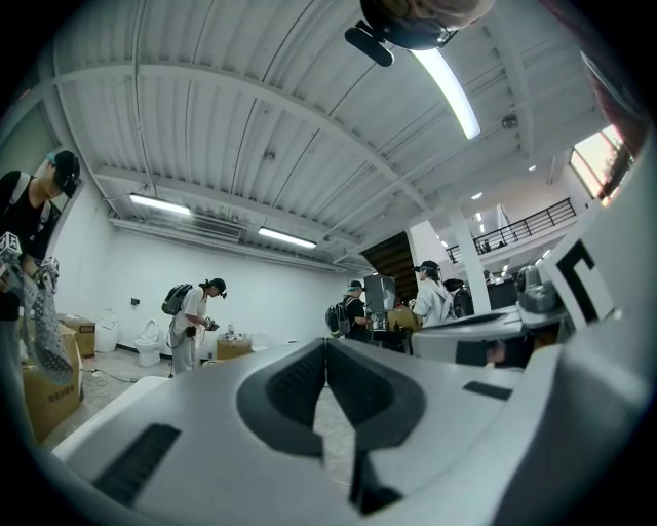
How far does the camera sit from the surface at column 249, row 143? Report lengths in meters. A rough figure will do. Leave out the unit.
1.4
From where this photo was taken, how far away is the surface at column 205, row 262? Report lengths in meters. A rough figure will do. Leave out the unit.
2.8
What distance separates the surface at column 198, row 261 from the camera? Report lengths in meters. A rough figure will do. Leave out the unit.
2.7
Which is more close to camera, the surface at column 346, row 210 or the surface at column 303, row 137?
surface at column 303, row 137
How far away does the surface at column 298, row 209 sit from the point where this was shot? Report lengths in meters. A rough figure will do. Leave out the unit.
2.5
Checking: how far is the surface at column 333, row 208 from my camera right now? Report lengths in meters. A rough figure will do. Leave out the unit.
2.5
